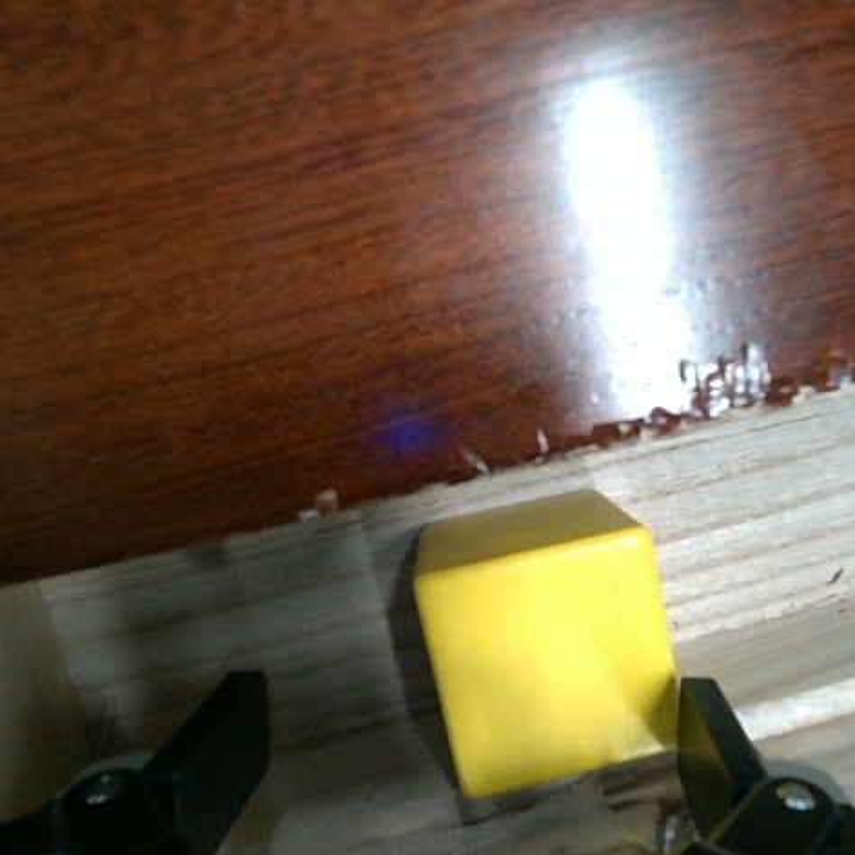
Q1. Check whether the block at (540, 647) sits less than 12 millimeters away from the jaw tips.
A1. Nope

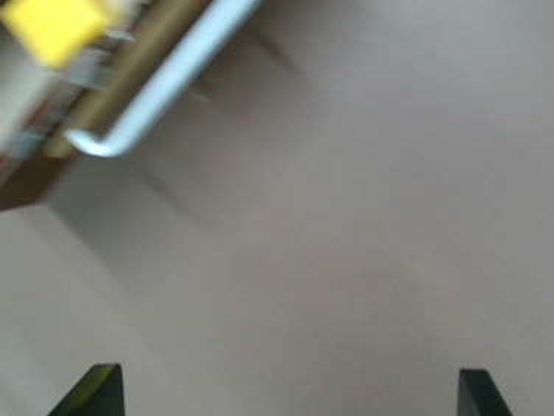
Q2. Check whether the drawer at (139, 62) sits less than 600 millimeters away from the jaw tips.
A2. Yep

